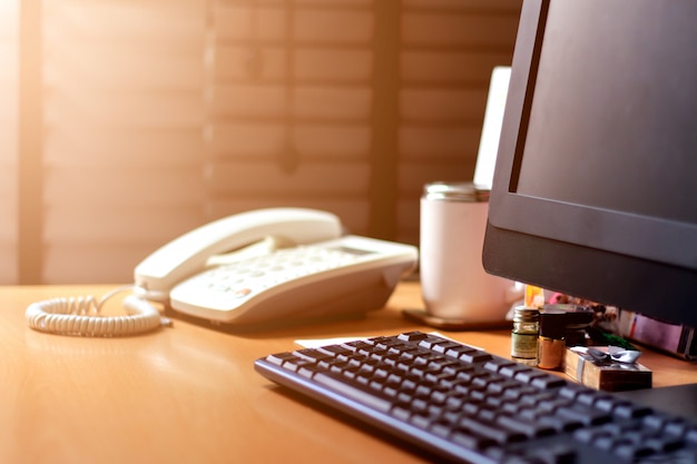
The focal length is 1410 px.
From the viewpoint of this photo, the small glass bottle at [526, 335] is 4.5 ft away.
The spacebar key at [353, 391] has a depth from the camera of 3.8 ft.
Physically, the metal jar lid at [455, 191] is about 0.2 ft in length.
Lengthwise, the small glass bottle at [526, 335] comes in at around 0.2 ft.
